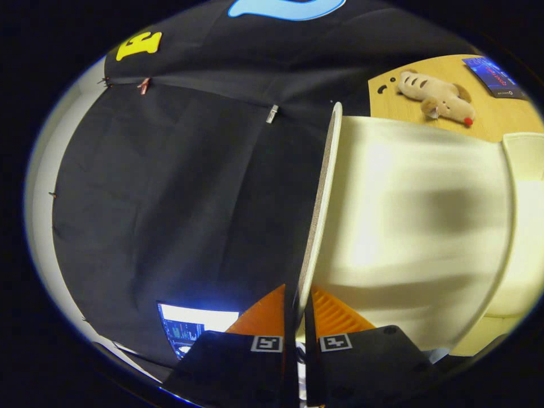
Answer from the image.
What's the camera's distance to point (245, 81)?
64.9 cm
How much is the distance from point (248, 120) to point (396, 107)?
59.0 cm
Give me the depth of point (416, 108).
31.3 cm
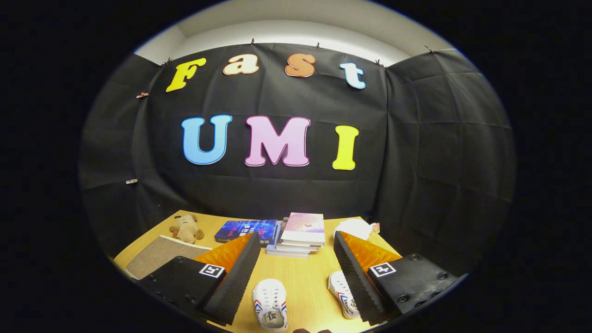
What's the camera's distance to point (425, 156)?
69.2 cm
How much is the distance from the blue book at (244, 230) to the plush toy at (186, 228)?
28.7 cm
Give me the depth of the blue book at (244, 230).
57.7 cm
